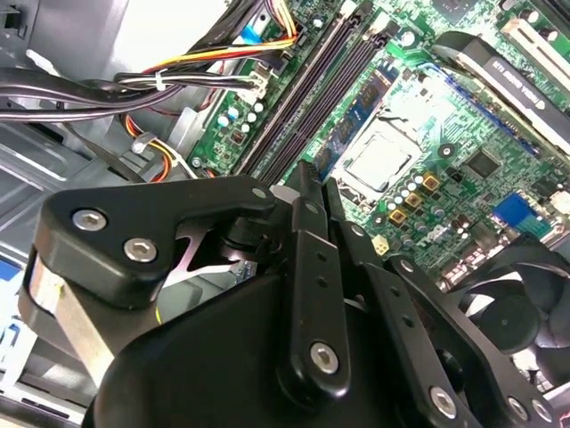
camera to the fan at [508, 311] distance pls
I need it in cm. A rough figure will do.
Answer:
approx. 21 cm
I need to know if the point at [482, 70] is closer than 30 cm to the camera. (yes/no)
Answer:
yes
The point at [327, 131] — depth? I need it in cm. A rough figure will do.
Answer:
approx. 26 cm
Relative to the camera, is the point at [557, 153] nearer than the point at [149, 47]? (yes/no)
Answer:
yes
